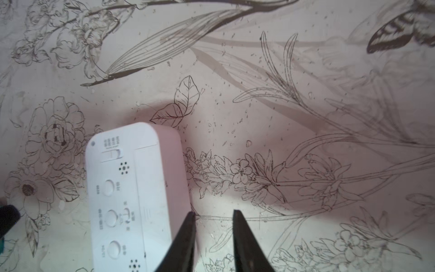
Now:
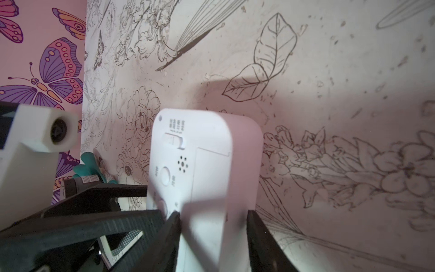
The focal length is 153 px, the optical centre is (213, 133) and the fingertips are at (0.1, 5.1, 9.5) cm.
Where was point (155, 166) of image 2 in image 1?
[96, 185]
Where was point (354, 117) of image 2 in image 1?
[223, 145]
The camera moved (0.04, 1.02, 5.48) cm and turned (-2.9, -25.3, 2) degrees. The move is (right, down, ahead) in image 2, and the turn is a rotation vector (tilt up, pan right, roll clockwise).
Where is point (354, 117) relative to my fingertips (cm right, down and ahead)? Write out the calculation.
In image 1: (223, 145)
Lens distortion: small
Corrected for the turn = (223, 145) rotated by (2.9, 25.3, -2) degrees = (298, 137)
Disparity in x = 298 - 354 = -56 px
Pixels from centre = 298 - 213 = 85 px
Depth = (focal length × move right - pixels from centre × move ahead) / disparity = (153 × 0.04 - 85 × 5.48) / (-56) = (6.12 - 465.8) / (-56) = -459.68 / (-56) = 8.2 cm
Right of the camera = (x - centre x) × depth / focal length = (354 - 213) × 8.2 / 153 = 7.6 cm
Down from the camera = (y - centre y) × depth / focal length = (117 - 133) × 8.2 / 153 = -0.9 cm
From the fingertips = (right, down, depth) - fingertips = (7.6, -0.9, 8.2) - (0.1, 5.1, 9.5) = (7.5, -6.0, -1.3) cm
Between the fingers? no
